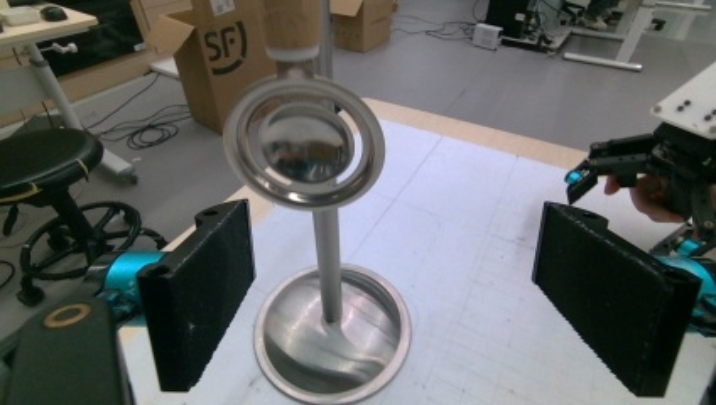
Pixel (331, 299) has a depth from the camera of 31.5 cm.
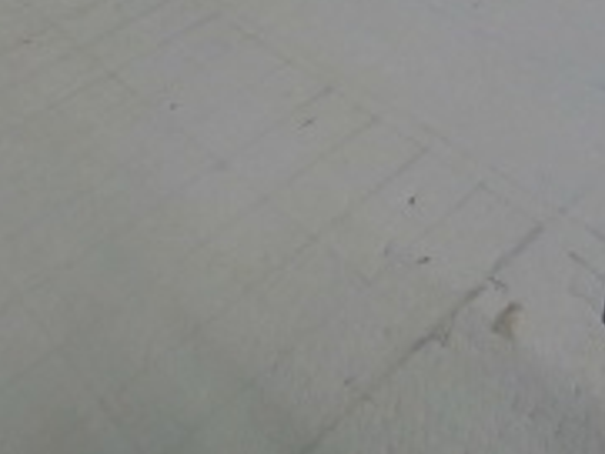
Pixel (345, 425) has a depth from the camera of 17.1 cm.
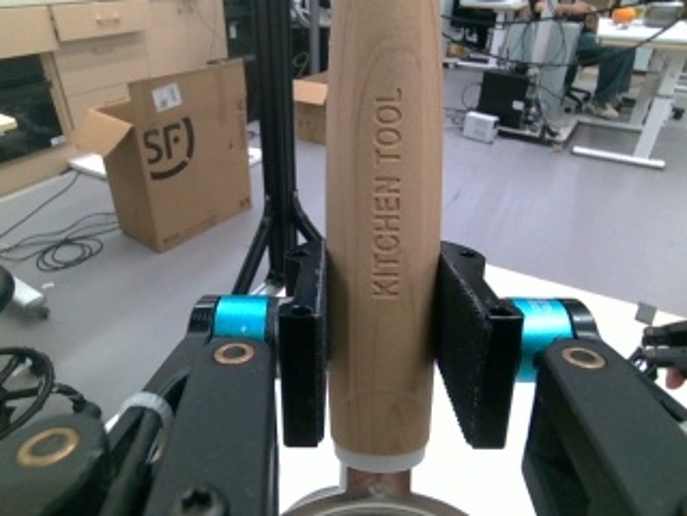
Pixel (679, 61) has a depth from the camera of 257.2 cm.
